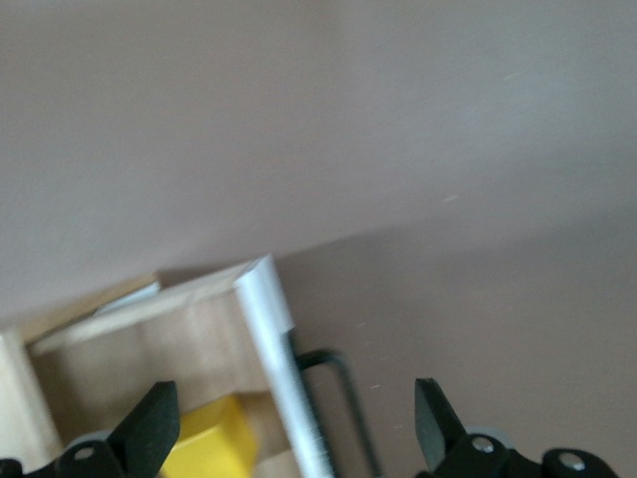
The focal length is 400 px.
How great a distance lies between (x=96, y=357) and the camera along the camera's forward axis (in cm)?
30.5

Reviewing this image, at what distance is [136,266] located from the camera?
1.403ft

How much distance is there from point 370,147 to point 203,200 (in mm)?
180

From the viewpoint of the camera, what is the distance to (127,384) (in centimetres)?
30.9

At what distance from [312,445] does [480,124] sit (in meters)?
0.331

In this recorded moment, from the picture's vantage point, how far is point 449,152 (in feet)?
1.329

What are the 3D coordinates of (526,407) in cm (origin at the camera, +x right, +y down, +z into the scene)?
(22.5, 18.2, 42.9)

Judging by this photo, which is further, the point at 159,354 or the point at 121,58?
the point at 121,58

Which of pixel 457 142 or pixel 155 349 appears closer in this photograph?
pixel 155 349

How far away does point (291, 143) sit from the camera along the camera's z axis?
1.345 ft

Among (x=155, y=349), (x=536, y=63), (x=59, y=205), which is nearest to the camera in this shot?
(x=155, y=349)

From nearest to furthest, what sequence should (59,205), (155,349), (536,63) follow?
(155,349)
(536,63)
(59,205)

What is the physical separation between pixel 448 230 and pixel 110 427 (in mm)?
348

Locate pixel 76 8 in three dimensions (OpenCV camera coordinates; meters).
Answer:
(-0.243, -0.231, 0.404)

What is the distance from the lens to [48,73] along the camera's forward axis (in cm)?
41.1

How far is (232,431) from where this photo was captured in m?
0.284

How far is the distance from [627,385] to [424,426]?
421 mm

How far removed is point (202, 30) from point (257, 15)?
5.8 cm

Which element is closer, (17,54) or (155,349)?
(155,349)

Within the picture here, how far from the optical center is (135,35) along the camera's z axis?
0.405 metres

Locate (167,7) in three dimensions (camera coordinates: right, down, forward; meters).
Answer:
(-0.152, -0.231, 0.401)

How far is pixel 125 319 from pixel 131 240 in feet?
0.629

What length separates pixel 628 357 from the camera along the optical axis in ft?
1.376
